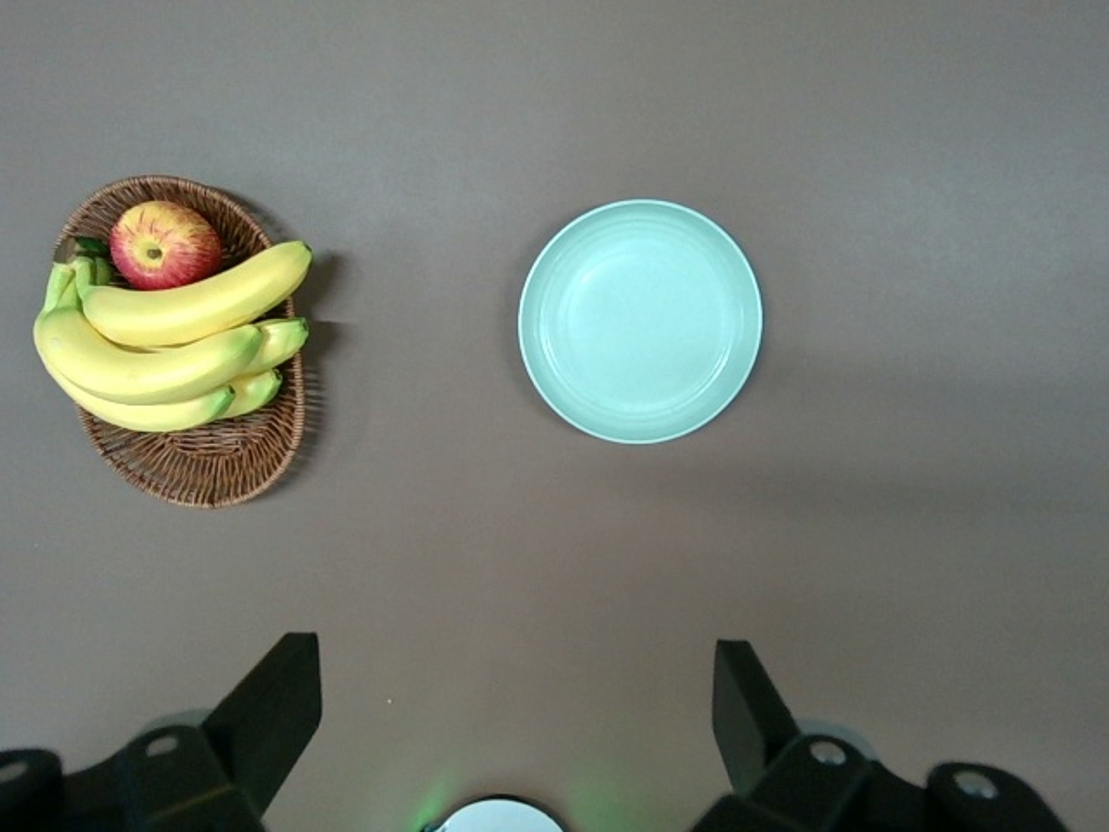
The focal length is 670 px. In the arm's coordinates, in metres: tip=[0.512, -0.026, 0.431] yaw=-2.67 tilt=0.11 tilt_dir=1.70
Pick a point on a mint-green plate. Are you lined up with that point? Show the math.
Mint-green plate: at (642, 307)
Where the gripper would land: (566, 401)
Gap right in the picture ~ 0.065 m
Gap up in the picture ~ 0.078 m
Picture right, in the arm's axes = (cos(yaw), sin(yaw)) = (cos(-2.67), sin(-2.67)) = (-0.891, -0.454)
Picture up, in the arm's axes = (-sin(yaw), cos(yaw)) = (0.454, -0.891)
Move = gap right * picture right + gap up * picture up = 0.065 * (-0.891, -0.454) + 0.078 * (0.454, -0.891) = (-0.023, -0.099) m
Goal = tip + move = (0.512, -0.026) + (-0.023, -0.099) = (0.489, -0.125) m
Distance to move = sqrt((-0.023)**2 + (-0.099)**2) = 0.102 m
Lined up (within 0.02 m)? 0.102 >= 0.02, so no
